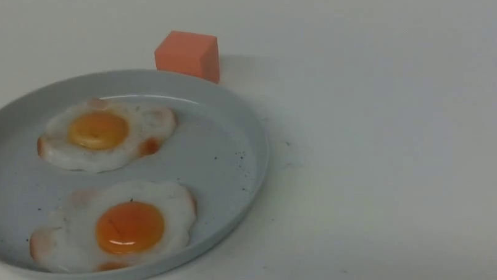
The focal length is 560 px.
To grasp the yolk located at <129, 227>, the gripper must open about 0.036 meters.
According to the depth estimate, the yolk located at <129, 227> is 0.301 meters from the camera.
